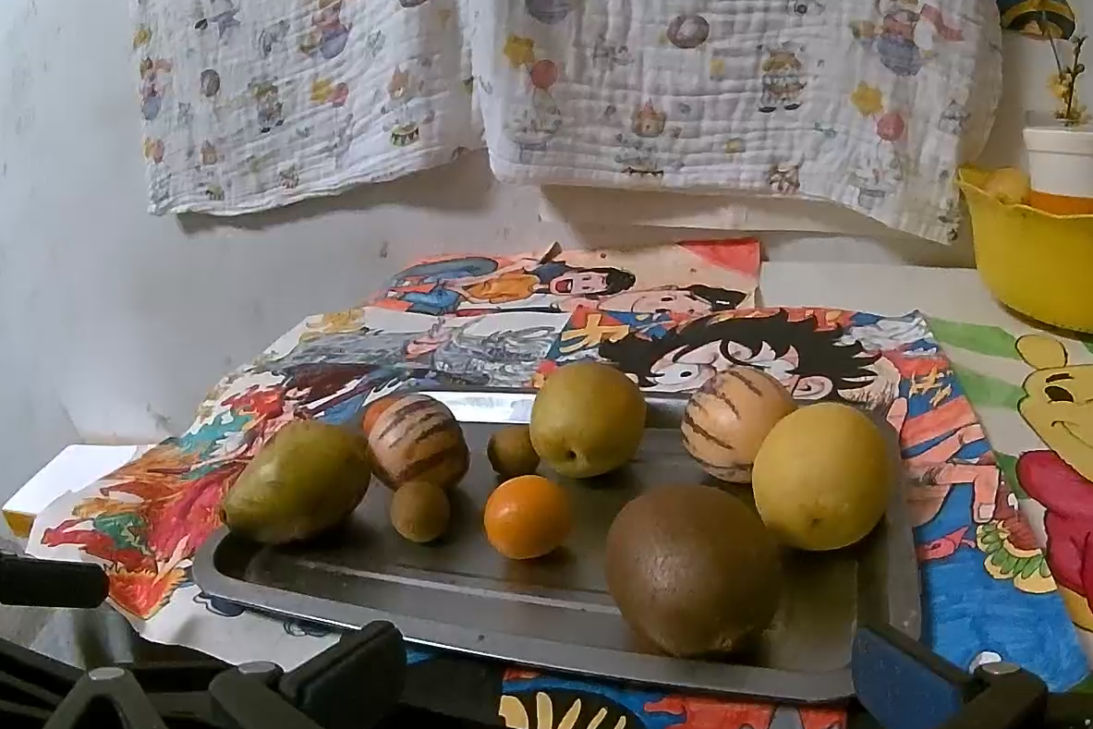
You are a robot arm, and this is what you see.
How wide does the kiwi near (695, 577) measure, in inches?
2 in.
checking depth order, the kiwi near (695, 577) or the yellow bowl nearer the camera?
The kiwi.
